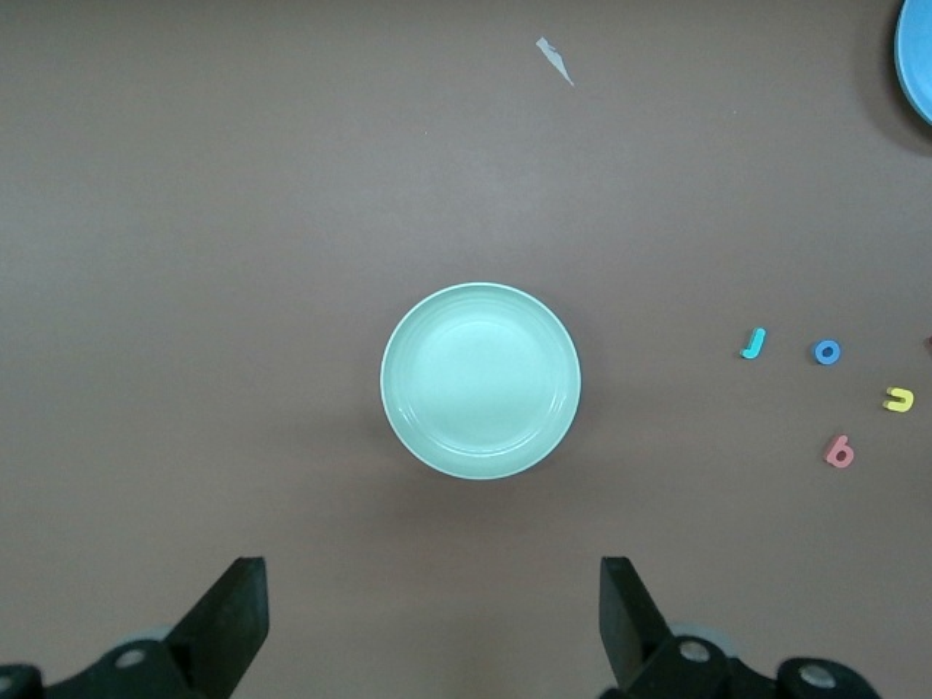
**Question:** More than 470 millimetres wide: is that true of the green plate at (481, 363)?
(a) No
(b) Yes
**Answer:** a

